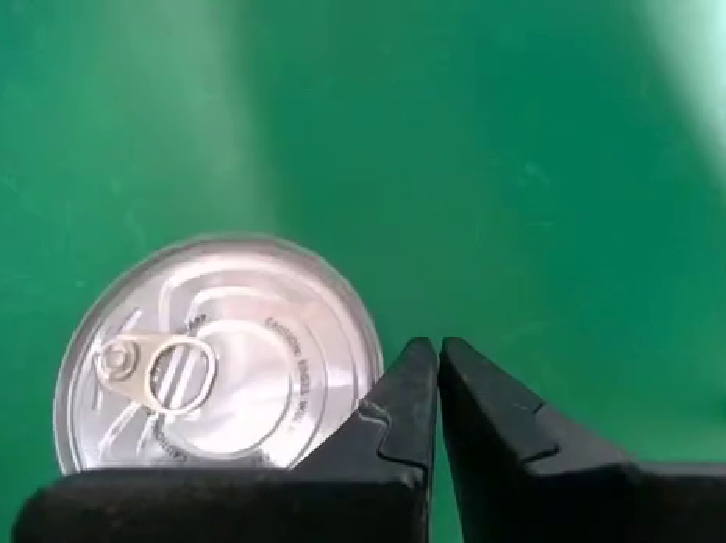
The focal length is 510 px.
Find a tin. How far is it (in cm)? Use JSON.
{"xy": [220, 369], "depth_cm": 15.4}
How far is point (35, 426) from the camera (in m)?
0.158
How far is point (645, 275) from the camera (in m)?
0.180
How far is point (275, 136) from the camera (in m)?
0.194
